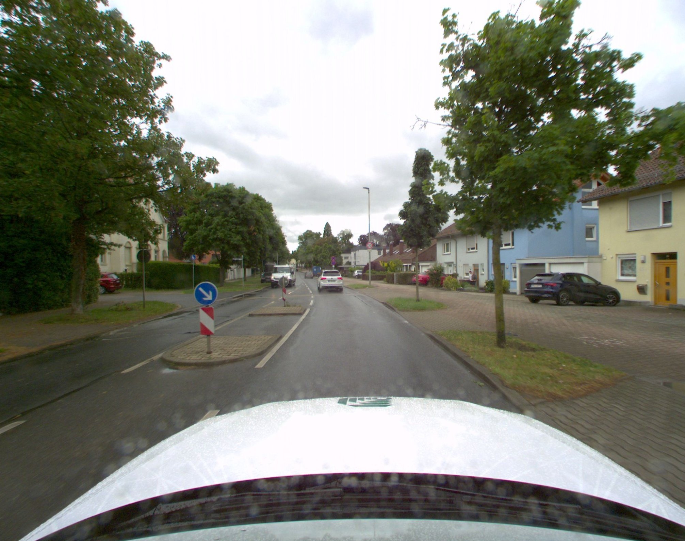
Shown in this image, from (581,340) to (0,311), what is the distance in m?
19.2

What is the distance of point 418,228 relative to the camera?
14.4 meters

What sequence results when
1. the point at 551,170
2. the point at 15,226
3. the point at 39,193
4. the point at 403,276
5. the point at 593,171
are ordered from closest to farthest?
the point at 551,170, the point at 593,171, the point at 39,193, the point at 15,226, the point at 403,276

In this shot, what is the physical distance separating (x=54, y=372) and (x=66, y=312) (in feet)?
33.5

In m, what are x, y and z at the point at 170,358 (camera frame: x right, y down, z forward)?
(-3.02, 1.54, 6.01)

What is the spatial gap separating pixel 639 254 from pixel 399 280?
19262 mm

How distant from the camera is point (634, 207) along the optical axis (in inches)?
597

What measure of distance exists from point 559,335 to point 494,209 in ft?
13.2

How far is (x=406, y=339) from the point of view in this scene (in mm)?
7485

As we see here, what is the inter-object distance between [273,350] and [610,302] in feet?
48.9

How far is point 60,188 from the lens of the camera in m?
9.31

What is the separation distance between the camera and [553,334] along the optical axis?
802 centimetres

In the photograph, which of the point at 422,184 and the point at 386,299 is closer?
the point at 422,184

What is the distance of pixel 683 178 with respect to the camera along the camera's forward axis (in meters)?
12.6

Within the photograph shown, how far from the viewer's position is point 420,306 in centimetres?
1306

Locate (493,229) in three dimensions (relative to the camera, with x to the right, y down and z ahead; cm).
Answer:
(305, -82, 645)

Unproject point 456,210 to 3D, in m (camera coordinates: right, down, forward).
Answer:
(2.50, -1.28, 7.07)

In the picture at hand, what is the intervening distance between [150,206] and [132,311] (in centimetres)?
458

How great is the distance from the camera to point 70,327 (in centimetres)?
1043

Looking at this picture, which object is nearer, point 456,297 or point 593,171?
point 593,171

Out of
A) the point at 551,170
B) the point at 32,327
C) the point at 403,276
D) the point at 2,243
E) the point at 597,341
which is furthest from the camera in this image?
the point at 403,276

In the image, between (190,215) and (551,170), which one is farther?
(190,215)

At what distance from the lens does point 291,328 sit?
9139 millimetres
